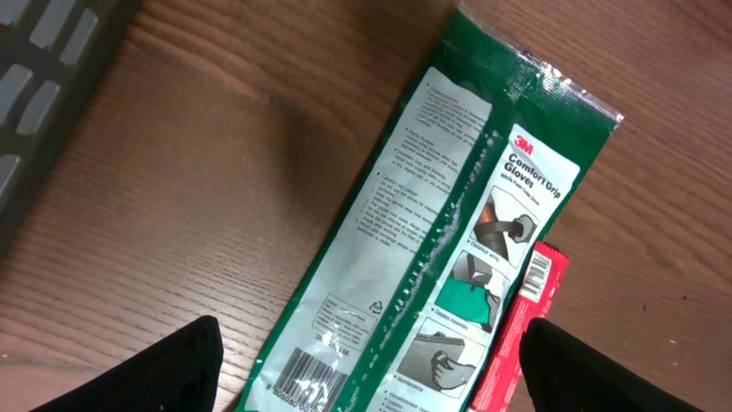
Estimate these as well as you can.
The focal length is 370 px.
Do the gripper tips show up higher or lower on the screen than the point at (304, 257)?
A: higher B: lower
B
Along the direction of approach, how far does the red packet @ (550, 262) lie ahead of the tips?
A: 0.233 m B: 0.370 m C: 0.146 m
C
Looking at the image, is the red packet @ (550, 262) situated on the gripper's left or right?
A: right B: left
A
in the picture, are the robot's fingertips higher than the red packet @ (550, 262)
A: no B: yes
A
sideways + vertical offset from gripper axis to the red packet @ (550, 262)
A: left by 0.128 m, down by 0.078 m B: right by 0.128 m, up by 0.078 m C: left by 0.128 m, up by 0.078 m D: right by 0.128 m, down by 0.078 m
D
